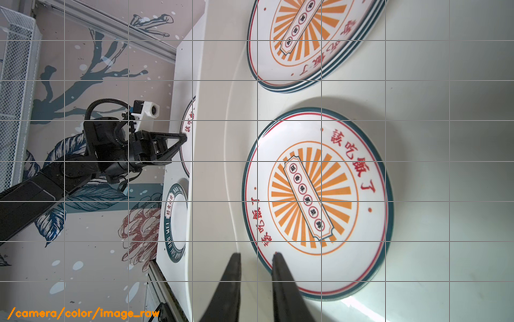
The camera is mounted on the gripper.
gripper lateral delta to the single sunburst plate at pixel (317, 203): Right by 6.4 cm
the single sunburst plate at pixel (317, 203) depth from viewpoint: 18.4 cm
